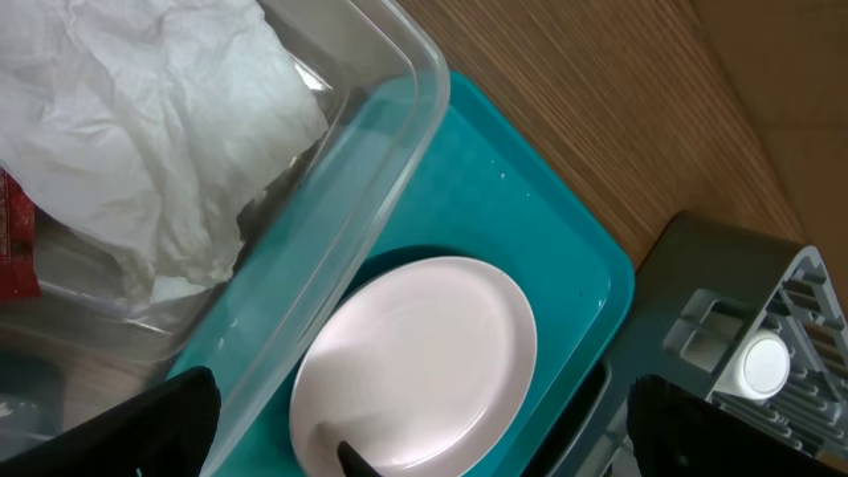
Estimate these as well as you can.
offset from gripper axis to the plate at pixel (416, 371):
6 mm to the left, 148 mm down
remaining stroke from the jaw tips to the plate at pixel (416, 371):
164 mm
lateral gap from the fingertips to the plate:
6 mm to the left
